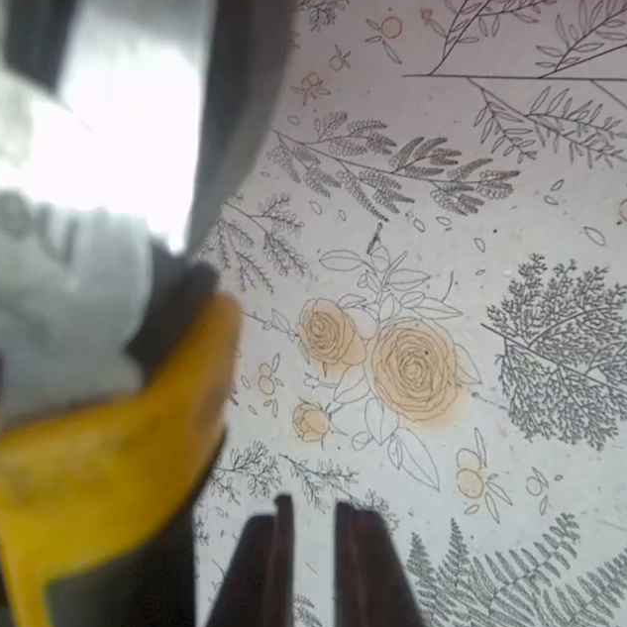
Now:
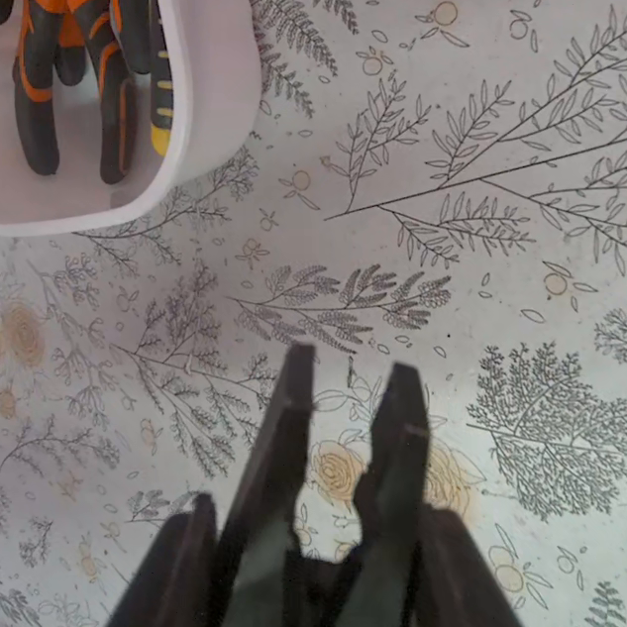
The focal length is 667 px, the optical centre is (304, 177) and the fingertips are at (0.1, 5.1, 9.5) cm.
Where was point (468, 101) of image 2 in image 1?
out of view
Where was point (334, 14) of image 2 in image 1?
out of view
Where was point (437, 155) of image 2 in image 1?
[553, 41]
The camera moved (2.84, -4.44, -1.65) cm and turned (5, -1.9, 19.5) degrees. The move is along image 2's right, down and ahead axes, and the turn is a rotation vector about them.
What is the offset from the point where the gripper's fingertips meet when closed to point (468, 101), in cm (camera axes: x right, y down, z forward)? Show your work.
Same point in image 1: out of view, so can't triangulate
Estimated depth ≈ 24.2 cm
Right of the camera ≈ 5.9 cm
Down from the camera ≈ -2.6 cm
Offset = (right, down, depth) - fingertips = (5.9, -2.6, 24.2) - (0.1, 5.1, 9.5) = (5.8, -7.7, 14.7) cm
Would the fingertips close on that exact spot? no
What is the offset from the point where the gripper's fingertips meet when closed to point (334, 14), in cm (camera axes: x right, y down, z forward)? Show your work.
Same point in image 1: out of view, so can't triangulate
Estimated depth ≈ 26.6 cm
Right of the camera ≈ 1.2 cm
Down from the camera ≈ -6.1 cm
Offset = (right, down, depth) - fingertips = (1.2, -6.1, 26.6) - (0.1, 5.1, 9.5) = (1.1, -11.2, 17.1) cm
Would the fingertips close on that exact spot? no
